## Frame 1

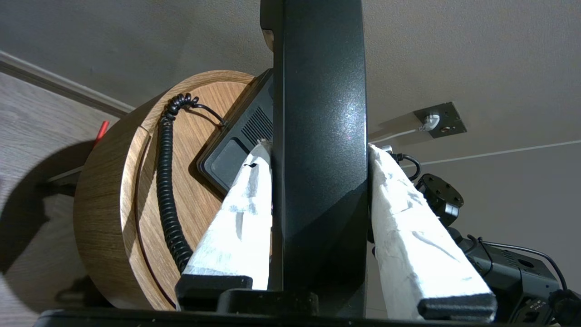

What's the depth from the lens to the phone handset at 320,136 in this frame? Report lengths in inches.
4.1 inches
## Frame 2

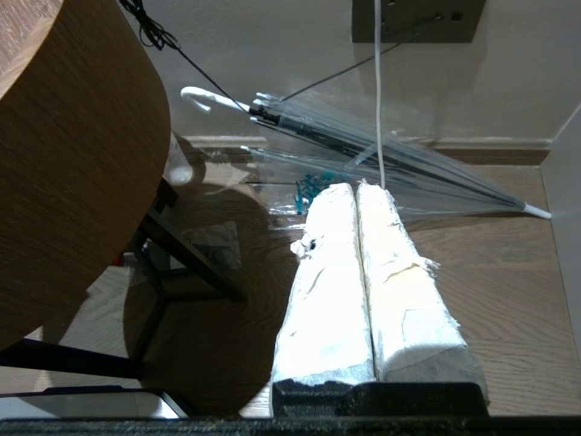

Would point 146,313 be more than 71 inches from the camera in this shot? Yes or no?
No
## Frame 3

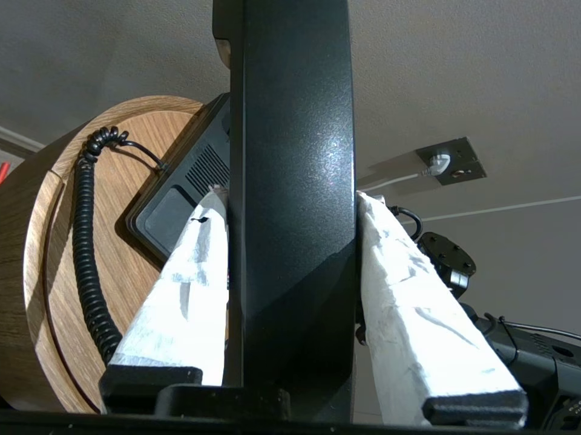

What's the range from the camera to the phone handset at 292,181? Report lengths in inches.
4.1 inches
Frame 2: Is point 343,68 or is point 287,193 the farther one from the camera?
Point 287,193
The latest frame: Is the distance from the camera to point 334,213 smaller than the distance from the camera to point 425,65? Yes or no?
Yes
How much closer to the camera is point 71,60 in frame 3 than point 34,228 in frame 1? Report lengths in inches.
7.6 inches
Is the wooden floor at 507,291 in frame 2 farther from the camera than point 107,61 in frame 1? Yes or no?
Yes
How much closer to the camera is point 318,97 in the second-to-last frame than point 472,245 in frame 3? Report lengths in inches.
10.4 inches
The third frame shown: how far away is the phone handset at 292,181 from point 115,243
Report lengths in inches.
11.9 inches
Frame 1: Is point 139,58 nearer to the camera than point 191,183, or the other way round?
Point 191,183
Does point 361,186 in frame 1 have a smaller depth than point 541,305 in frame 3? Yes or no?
Yes
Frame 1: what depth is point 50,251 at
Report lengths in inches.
28.4 inches
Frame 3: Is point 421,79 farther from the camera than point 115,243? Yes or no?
Yes
